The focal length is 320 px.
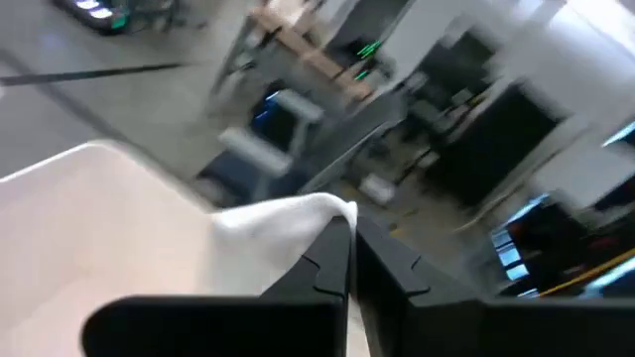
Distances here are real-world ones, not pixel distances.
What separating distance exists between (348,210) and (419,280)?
42 millimetres

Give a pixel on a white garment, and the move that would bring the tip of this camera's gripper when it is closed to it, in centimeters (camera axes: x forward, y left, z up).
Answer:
[289,212], offset (0.8, 2.1, 0.6)

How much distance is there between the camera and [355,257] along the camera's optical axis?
9.2cm

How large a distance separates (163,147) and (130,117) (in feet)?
0.994

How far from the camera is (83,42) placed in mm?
2363

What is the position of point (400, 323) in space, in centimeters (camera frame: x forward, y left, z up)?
(6.1, -1.6, -2.8)

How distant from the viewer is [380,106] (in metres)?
1.209

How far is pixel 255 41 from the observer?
288.5 centimetres

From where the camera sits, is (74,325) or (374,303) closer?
(374,303)

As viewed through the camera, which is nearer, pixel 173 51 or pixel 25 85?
pixel 25 85

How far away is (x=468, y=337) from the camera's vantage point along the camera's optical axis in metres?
0.040

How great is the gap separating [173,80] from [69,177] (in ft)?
8.964

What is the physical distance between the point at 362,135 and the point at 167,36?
2.964 meters

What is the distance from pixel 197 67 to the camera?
3069mm

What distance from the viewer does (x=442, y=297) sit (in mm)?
56

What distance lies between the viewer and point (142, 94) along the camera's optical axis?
7.516ft

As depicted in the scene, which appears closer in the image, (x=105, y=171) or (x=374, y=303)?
(x=374, y=303)

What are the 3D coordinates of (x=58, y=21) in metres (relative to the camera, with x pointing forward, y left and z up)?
(2.363, 1.938, 1.175)
